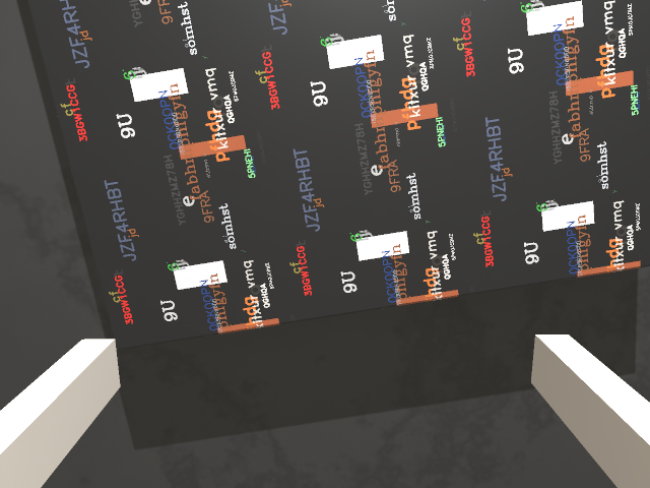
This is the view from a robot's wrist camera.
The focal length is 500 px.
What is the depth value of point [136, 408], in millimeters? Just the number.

224

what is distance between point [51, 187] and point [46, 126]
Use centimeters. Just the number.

2.4

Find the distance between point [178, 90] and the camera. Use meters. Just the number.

0.140

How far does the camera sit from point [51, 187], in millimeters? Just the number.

204

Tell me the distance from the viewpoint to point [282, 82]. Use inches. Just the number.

5.5

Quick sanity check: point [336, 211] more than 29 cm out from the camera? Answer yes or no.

no

